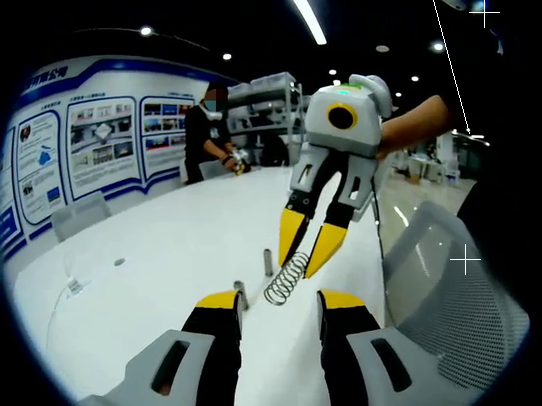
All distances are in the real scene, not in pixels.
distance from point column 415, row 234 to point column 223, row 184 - 1.078 m
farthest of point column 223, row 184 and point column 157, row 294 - point column 223, row 184
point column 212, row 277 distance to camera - 0.321 m
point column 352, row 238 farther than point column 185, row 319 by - 0.215 m
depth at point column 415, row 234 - 0.271 m
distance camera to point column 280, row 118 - 2.216 m
